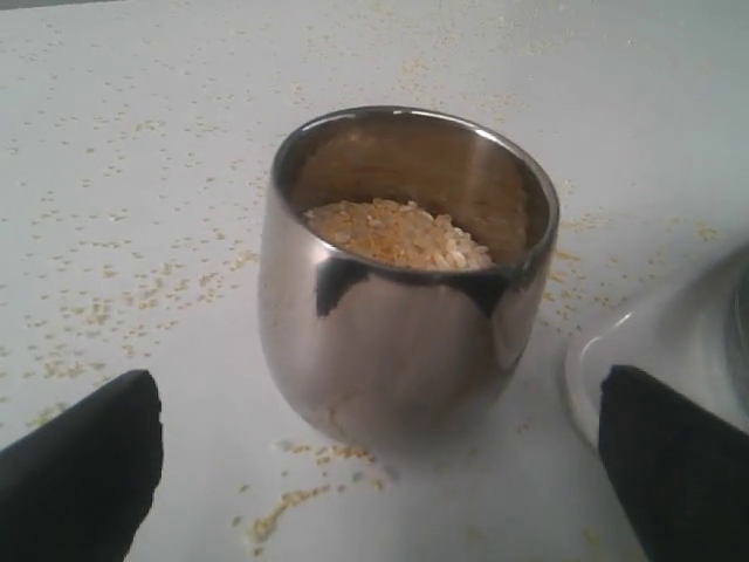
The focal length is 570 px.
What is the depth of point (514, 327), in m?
0.136
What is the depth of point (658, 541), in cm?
9.9
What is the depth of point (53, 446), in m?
0.085
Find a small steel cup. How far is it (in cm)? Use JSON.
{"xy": [389, 356], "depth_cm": 12.8}
